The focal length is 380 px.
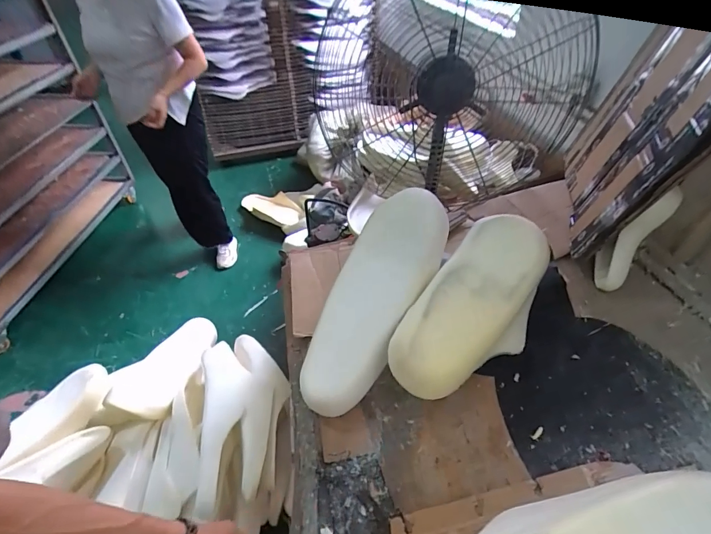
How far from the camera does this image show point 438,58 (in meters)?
1.001

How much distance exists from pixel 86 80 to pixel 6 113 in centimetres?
102.0

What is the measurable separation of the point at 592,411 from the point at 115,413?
128.1 centimetres

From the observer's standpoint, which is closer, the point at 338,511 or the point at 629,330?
the point at 338,511

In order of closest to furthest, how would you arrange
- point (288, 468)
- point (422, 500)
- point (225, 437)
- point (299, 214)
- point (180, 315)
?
1. point (422, 500)
2. point (225, 437)
3. point (288, 468)
4. point (180, 315)
5. point (299, 214)

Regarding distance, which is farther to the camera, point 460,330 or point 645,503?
point 460,330

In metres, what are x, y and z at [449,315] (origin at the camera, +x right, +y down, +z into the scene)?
(0.163, 0.084, 0.658)

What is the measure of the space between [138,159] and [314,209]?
4.569 ft

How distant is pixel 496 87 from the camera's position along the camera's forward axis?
3.208 feet

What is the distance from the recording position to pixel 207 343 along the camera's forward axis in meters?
1.264

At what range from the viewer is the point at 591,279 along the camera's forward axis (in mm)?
834

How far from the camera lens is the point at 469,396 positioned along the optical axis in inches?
26.91

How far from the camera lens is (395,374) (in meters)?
0.633

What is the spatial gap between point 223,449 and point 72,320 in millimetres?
1301

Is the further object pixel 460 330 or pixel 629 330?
pixel 629 330

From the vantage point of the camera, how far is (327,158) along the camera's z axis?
2.226 meters

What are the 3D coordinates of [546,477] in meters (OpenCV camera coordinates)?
(0.302, 0.331, 0.599)

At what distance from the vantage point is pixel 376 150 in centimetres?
116.0

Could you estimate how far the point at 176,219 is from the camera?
2118 millimetres

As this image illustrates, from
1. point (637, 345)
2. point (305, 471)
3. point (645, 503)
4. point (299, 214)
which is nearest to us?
point (645, 503)

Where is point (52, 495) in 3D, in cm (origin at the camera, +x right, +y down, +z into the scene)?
(-30.1, 22.7, 37.7)

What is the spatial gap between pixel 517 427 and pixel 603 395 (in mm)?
176

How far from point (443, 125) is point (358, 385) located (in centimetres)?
72.6
